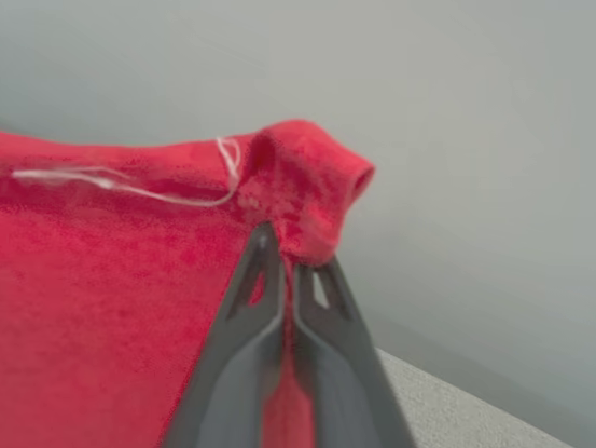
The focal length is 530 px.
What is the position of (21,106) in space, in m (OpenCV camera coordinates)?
(-0.416, -0.176, 0.758)

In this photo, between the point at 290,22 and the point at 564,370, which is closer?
the point at 290,22

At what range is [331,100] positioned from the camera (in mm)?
493

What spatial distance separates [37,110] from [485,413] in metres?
0.69

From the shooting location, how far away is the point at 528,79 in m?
0.40

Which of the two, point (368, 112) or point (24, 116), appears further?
point (24, 116)

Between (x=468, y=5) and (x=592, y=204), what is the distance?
0.19 meters

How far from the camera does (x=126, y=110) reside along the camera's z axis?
64.1 centimetres

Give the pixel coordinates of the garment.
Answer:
(303,180)

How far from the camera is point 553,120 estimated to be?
1.356 feet

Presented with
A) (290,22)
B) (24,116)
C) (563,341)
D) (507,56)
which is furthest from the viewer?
(24,116)

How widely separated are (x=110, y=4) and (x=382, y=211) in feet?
1.20

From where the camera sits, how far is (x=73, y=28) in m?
0.60

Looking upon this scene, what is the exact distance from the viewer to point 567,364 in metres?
0.56

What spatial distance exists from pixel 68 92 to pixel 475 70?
52.0 centimetres

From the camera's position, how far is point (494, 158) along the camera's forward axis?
0.46 m

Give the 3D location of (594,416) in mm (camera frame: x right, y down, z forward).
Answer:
(310, 201, 583)

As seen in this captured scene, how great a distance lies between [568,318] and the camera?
52.1 centimetres
